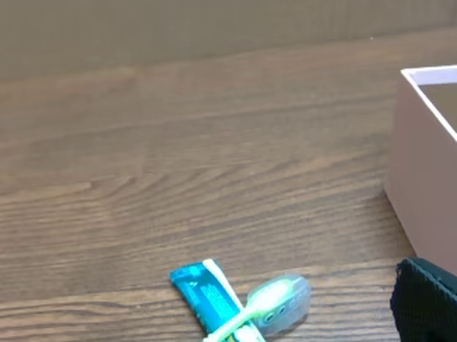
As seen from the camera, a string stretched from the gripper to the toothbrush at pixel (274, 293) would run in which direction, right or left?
right
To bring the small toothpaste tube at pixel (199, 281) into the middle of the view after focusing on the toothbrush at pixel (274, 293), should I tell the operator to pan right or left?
left
